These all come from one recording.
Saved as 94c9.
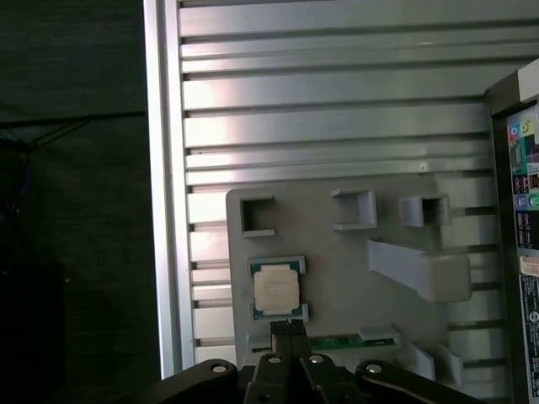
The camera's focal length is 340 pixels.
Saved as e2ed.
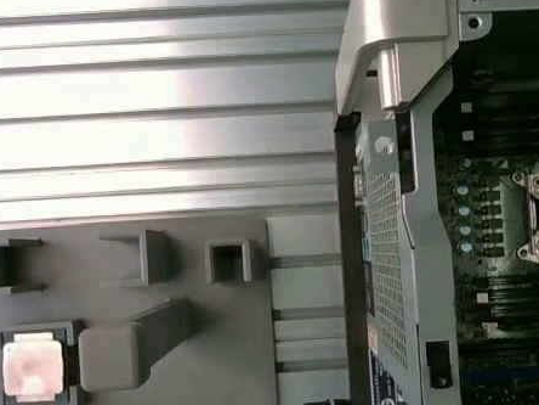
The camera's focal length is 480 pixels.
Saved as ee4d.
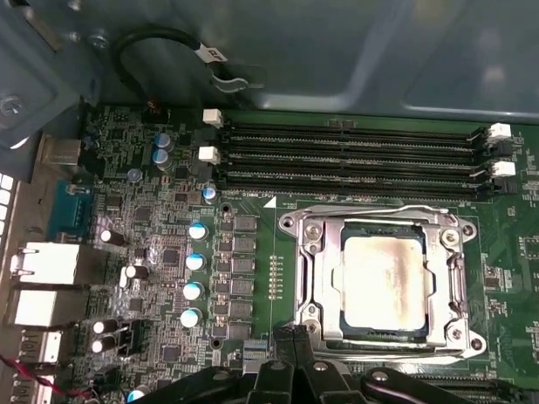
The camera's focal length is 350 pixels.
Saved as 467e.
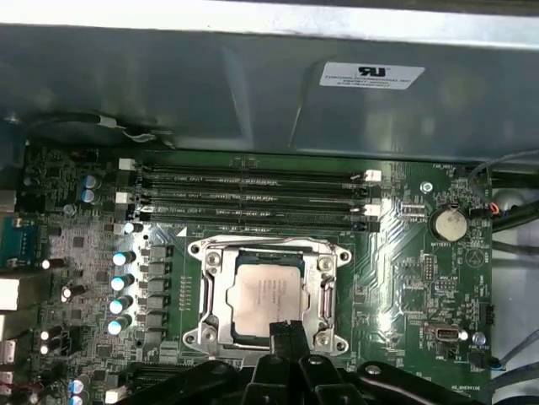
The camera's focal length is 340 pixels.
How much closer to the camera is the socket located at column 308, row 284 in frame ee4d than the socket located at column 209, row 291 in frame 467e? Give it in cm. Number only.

3.8

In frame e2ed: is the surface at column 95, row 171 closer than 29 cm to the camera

No.

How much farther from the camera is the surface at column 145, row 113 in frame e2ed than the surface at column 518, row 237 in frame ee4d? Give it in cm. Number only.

20.8

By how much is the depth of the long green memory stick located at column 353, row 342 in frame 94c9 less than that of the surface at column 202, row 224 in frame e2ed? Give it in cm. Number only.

4.9

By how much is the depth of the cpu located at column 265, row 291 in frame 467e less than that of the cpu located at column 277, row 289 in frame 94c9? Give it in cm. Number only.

12.3

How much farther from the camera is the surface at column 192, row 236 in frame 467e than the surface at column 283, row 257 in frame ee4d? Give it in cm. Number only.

3.8

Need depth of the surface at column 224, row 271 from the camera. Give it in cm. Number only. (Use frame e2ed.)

35.0

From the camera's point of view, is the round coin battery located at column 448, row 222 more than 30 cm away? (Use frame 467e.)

No.

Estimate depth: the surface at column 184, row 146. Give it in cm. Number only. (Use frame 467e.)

21.6

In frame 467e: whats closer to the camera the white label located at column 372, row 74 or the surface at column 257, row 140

white label located at column 372, row 74

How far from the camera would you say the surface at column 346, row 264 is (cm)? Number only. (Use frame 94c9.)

34.2

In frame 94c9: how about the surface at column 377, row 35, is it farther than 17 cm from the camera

Yes.

